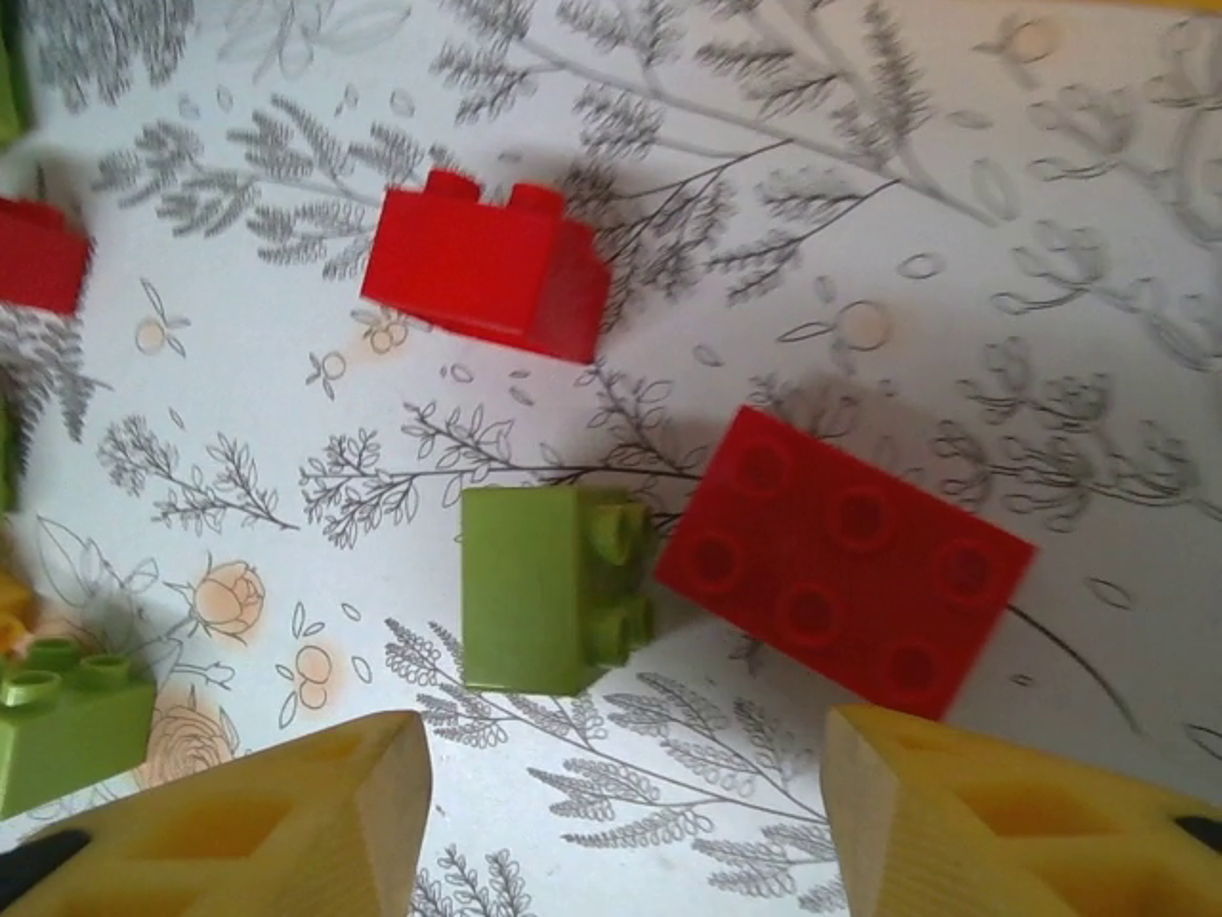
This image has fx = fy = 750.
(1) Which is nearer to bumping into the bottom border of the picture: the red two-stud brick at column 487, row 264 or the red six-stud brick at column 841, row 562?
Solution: the red six-stud brick
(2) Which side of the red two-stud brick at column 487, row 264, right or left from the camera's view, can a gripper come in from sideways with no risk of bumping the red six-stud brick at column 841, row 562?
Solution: left
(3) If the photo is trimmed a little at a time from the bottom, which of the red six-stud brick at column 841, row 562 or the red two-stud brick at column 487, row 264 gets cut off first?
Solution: the red six-stud brick
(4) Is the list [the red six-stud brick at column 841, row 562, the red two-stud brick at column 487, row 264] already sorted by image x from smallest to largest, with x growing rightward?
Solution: no
